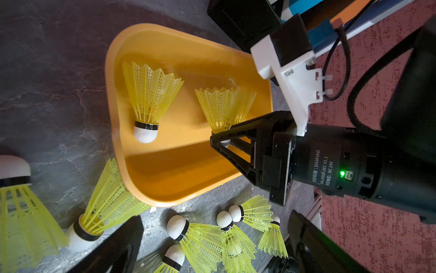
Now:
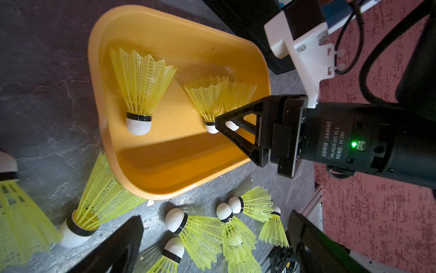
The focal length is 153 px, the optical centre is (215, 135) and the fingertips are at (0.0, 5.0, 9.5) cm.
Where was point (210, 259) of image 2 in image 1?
[210, 268]
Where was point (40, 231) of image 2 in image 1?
[49, 235]
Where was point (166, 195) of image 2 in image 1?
[169, 203]
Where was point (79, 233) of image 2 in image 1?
[85, 238]
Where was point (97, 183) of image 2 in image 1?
[105, 188]
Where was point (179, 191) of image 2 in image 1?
[182, 199]
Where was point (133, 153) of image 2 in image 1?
[139, 160]
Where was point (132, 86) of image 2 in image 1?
[142, 96]
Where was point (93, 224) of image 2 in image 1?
[99, 229]
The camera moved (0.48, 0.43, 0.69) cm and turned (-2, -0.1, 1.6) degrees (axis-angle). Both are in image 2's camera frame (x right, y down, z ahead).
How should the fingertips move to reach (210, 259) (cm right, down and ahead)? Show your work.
Match in image 1: (210, 268)
Lens distortion: small
Corrected for the turn = (210, 268) rotated by (2, 0.1, -1.6) degrees = (214, 259)
Shift in x = 214 - 210 = 4 px, too small to triangulate
Depth ~ 19.8 cm
Right of the camera ~ -0.7 cm
Down from the camera ~ 15.0 cm
Offset = (right, down, depth) - fingertips = (-0.7, 15.0, 19.8) - (0.0, 5.0, 9.5) = (-0.7, 10.0, 10.3) cm
If I closed now, would that point be between the fingertips? no
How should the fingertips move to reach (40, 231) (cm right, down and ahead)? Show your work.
Match in image 1: (49, 235)
Lens distortion: small
Corrected for the turn = (49, 235) rotated by (2, 0.1, -1.6) degrees = (56, 232)
Shift in x = 56 - 40 = 16 px
Pixels from centre = 56 - 215 = -159 px
Depth = (focal length * move right - pixels from centre * move ahead) / shift = (153 * 0.48 - (-159) * 0.69) / 16 = (73.44 - (-109.71)) / 16 = 183.15 / 16 = 11.4 cm
Right of the camera ~ -13.2 cm
Down from the camera ~ 6.7 cm
Offset = (right, down, depth) - fingertips = (-13.2, 6.7, 11.4) - (0.0, 5.0, 9.5) = (-13.2, 1.7, 1.9) cm
If I closed now, would that point be between the fingertips? no
